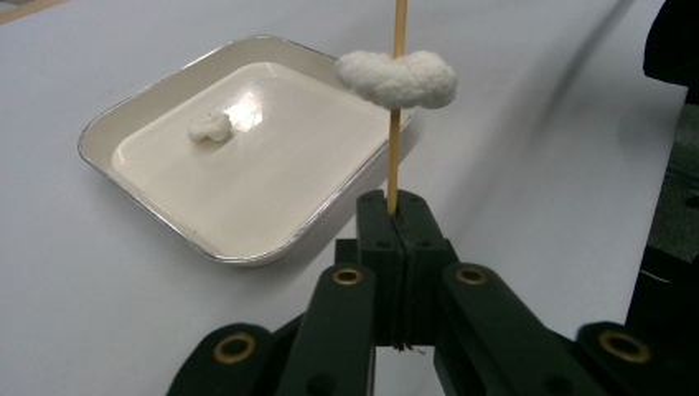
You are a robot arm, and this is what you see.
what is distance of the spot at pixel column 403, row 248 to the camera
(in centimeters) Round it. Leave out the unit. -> 8
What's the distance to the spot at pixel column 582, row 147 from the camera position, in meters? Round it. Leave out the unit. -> 0.21
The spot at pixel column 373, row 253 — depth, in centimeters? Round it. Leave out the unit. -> 8
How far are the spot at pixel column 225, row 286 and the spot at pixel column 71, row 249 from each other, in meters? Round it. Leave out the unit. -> 0.08
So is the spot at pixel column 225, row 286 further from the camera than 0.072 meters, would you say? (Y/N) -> Y.
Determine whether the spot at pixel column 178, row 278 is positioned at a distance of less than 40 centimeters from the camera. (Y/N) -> Y.
